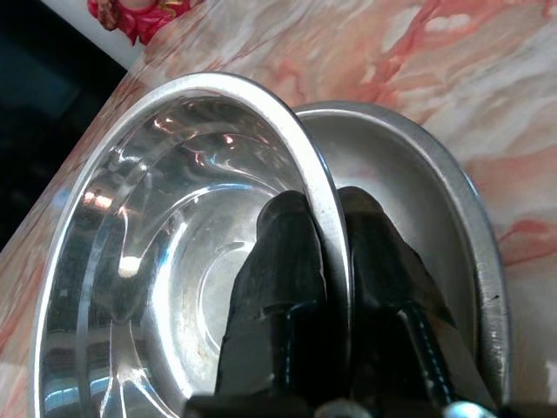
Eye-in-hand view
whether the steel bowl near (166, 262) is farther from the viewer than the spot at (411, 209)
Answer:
yep
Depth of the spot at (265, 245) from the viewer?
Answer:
roughly 6.6 cm
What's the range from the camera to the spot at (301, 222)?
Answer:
roughly 6.8 cm
